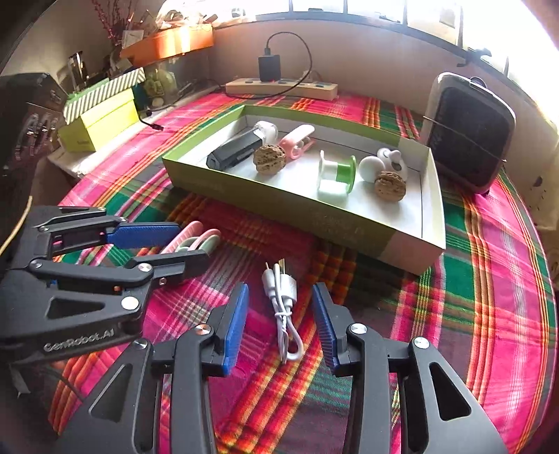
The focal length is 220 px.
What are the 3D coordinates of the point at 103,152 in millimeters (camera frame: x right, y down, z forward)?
(-355, -165, 306)

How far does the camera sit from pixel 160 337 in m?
0.111

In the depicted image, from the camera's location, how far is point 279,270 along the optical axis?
0.416ft

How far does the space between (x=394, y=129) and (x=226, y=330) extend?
36.6 centimetres

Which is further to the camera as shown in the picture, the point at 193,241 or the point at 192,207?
the point at 192,207

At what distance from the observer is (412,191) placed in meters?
0.184

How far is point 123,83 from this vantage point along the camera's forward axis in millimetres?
292

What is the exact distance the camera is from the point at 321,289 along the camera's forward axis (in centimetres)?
10.5

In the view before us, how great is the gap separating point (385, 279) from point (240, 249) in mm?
103

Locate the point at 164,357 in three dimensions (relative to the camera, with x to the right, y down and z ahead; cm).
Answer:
(-4.2, 4.5, 6.1)

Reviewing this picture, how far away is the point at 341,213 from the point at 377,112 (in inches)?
13.58

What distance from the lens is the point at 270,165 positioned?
18.4cm

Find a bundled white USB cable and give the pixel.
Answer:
(283, 300)

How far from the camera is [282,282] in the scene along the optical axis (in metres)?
0.121

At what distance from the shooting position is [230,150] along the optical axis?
0.190 metres

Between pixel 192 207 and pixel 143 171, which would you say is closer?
pixel 192 207

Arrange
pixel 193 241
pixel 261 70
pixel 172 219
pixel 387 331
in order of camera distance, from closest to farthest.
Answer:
pixel 387 331, pixel 193 241, pixel 172 219, pixel 261 70

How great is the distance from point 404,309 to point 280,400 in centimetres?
9.4

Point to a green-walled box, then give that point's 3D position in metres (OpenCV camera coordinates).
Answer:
[300,209], at (0.014, -0.016, 0.139)
